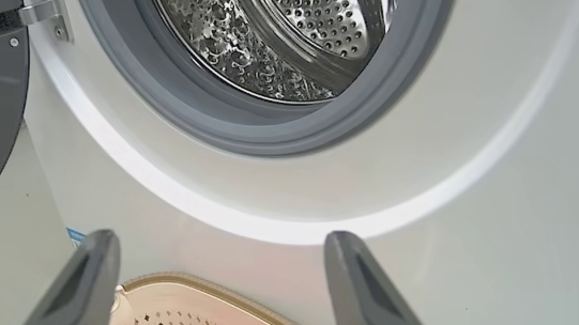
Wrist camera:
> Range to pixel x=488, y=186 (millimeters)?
355 millimeters
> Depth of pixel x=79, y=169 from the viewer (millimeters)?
579 millimeters
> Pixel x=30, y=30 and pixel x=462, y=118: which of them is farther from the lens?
pixel x=30, y=30
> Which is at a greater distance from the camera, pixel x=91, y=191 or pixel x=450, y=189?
pixel x=91, y=191
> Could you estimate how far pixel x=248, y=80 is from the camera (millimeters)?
520 millimeters
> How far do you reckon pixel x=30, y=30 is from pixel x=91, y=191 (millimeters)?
186 millimeters
